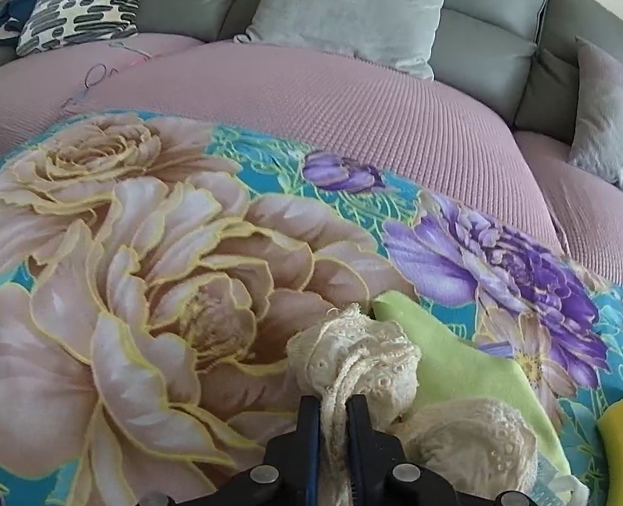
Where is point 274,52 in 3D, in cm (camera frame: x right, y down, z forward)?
(-6.9, -36.4, 56.2)

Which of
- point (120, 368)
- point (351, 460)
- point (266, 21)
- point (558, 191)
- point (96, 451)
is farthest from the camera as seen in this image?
point (266, 21)

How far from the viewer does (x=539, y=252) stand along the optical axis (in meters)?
0.27

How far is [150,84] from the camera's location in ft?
1.38

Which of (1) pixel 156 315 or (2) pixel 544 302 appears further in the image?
(2) pixel 544 302

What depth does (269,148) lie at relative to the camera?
304 mm

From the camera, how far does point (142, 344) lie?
153 millimetres

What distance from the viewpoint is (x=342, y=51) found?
23.69 inches

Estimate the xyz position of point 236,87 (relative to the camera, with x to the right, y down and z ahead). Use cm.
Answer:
(-9.7, -21.7, 41.7)

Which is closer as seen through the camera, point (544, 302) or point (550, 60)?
point (544, 302)

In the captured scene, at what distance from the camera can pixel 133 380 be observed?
14.0 centimetres

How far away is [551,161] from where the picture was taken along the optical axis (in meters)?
0.55

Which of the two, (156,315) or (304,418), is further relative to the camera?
(156,315)

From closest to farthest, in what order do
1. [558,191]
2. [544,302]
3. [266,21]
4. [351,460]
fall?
1. [351,460]
2. [544,302]
3. [558,191]
4. [266,21]

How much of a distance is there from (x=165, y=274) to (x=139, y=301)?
0.86 inches

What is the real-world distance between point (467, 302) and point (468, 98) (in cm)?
62.2

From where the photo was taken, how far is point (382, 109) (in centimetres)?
42.5

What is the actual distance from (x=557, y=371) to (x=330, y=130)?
0.30 meters

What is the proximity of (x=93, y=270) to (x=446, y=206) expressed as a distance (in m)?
0.27

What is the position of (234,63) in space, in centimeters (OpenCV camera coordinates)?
(-12.1, -30.6, 49.7)

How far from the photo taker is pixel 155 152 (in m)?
0.27

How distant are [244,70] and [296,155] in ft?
0.87

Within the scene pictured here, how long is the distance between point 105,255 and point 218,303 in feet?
0.26
